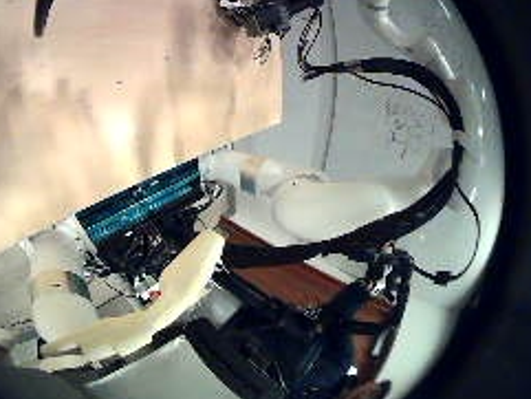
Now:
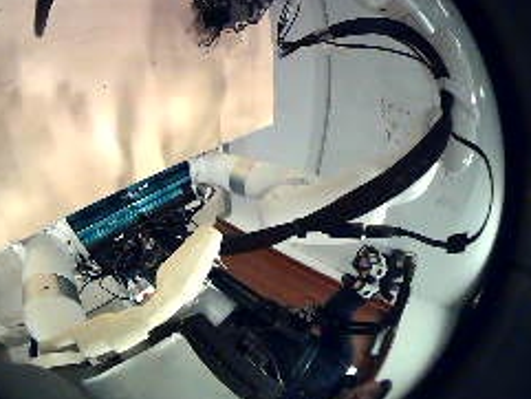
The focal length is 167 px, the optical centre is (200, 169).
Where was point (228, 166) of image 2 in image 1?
[237, 163]
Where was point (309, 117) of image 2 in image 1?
[315, 116]
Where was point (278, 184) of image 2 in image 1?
[287, 181]
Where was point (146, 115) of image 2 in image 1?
[157, 112]
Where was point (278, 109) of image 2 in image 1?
[286, 107]
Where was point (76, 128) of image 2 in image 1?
[87, 125]
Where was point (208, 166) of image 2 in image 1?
[217, 164]
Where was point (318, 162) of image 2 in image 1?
[324, 161]
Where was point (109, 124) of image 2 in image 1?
[120, 121]
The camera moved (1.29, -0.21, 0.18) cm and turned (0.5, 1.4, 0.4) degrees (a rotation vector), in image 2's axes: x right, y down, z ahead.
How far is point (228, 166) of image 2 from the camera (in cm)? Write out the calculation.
Same point in image 1: (237, 163)
Lens distortion: small
Corrected for the turn = (237, 163) rotated by (-0.5, -1.4, -0.4) degrees = (233, 164)
Parallax in x = 233 − 228 = 5 px, too small to triangulate
Estimated depth ≈ 40.6 cm
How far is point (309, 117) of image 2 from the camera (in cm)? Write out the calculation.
Same point in image 1: (315, 116)
Lens distortion: too large to triangulate
Estimated depth ≈ 92.9 cm
